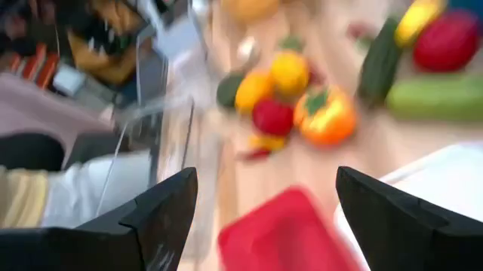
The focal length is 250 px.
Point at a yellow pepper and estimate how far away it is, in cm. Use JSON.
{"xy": [419, 19], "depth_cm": 31.3}
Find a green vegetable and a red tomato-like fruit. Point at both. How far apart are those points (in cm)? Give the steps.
Green vegetable: at (443, 96), depth ~ 26.3 cm
Red tomato-like fruit: at (272, 114), depth ~ 33.7 cm
Offset in the image plane ~ 17.7 cm
Depth offset = 33.7 - 26.3 = 7.4 cm
Total distance = sqrt(offset in the image plane**2 + depth offset**2) = sqrt(17.7**2 + 7.4**2) = 19.2 cm
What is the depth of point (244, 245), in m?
0.298
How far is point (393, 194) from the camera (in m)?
0.078
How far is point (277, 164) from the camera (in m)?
0.369
